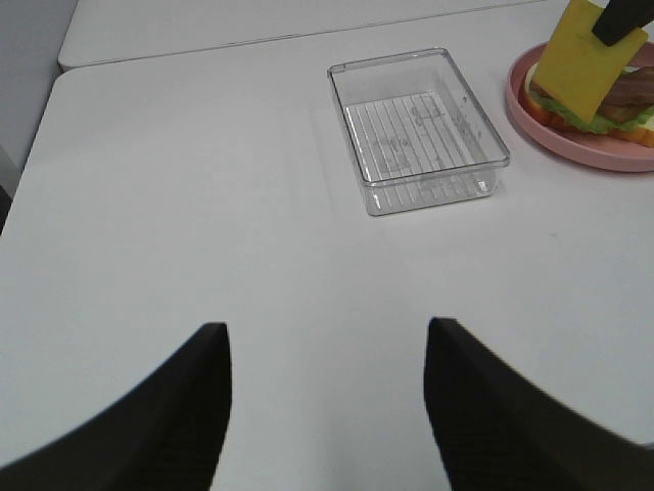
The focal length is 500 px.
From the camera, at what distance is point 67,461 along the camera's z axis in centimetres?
6.5

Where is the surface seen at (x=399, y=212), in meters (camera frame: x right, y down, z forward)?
(0.070, -0.010, 0.474)

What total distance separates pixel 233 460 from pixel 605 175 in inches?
16.34

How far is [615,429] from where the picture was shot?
0.336m

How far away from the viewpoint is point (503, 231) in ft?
1.481

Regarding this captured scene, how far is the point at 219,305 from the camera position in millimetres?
420

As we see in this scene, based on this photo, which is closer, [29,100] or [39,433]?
[39,433]

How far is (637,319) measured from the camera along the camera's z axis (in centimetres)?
38.6

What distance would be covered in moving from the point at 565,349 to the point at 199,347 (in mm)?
347

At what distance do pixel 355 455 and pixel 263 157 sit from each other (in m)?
0.315

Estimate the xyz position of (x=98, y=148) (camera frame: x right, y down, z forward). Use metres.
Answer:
(-0.252, -0.083, 0.564)

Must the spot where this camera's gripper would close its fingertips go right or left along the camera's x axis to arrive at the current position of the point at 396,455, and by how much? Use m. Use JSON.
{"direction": "right", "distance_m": 0.047}

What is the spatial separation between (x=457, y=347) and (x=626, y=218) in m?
0.428

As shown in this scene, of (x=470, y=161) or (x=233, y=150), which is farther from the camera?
(x=233, y=150)

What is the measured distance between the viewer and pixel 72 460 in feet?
0.216

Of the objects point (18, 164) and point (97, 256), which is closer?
point (97, 256)

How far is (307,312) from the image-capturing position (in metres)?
0.410

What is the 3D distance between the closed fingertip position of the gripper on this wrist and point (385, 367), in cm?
26.8

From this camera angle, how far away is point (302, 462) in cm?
33.5

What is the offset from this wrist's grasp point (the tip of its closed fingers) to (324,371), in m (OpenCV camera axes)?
(-0.001, 0.079, 0.255)

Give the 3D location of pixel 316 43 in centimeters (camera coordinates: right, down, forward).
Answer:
(-1.2, -24.1, 67.9)

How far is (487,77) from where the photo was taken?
1.978ft

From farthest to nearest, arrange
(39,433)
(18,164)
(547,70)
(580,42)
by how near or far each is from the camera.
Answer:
1. (18,164)
2. (547,70)
3. (580,42)
4. (39,433)

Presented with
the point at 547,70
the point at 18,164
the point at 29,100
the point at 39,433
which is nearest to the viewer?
the point at 39,433

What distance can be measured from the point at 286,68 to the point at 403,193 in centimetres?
27.7

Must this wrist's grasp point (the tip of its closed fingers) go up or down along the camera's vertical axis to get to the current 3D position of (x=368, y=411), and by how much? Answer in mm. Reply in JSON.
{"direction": "down", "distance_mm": 100}

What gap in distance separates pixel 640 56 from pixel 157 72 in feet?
1.895
